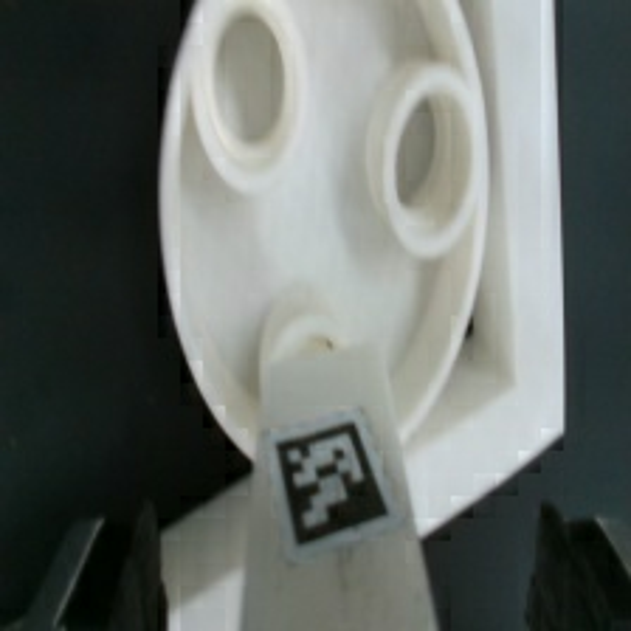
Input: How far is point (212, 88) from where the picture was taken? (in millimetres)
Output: 133 mm
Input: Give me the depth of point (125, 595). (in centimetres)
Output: 7.3 cm
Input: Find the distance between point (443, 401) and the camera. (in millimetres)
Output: 168 mm
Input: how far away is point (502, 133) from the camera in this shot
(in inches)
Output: 5.6 in
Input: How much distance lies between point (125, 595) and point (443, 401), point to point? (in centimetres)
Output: 12.3 cm
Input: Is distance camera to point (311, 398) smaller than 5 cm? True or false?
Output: false
